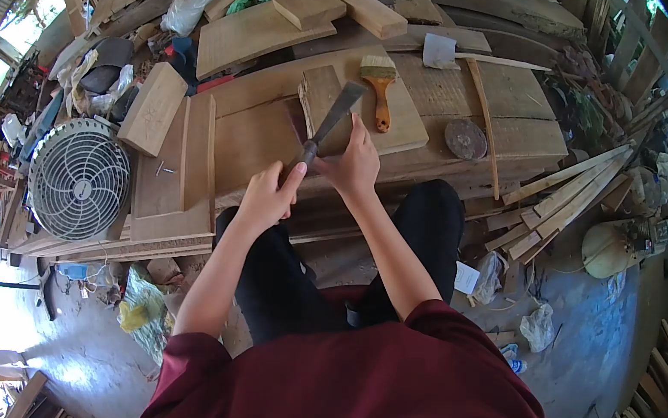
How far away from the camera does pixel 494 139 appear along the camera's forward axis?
19.65 inches

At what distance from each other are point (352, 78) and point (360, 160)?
217 mm

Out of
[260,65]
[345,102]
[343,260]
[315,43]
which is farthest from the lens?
[343,260]

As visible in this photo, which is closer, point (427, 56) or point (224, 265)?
point (224, 265)

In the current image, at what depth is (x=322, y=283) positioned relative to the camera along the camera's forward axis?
106.5 cm

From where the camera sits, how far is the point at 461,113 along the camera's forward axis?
0.510m

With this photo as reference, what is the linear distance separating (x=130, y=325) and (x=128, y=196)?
3.136 feet

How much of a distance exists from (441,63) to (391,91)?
217 millimetres

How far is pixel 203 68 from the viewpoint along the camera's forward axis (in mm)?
482

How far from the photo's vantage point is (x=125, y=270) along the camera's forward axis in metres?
1.094

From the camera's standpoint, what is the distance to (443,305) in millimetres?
358

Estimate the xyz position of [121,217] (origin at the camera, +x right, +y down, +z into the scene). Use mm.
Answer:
(-519, 12, 492)

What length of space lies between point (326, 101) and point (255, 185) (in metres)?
0.196

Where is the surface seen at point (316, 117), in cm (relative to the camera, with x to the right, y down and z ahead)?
(-2.9, -15.5, 43.0)

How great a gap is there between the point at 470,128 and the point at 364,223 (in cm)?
31.8

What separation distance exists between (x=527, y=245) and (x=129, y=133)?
1077 mm

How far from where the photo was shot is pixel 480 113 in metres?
0.511

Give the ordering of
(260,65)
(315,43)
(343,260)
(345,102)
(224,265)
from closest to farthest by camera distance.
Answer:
1. (224,265)
2. (345,102)
3. (315,43)
4. (260,65)
5. (343,260)

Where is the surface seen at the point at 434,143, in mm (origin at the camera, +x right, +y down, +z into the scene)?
(203, -133, 498)

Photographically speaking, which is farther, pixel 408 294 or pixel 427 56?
pixel 427 56

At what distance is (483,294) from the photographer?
3.083 ft

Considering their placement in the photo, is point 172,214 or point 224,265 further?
point 172,214

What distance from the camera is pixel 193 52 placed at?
52.8 centimetres
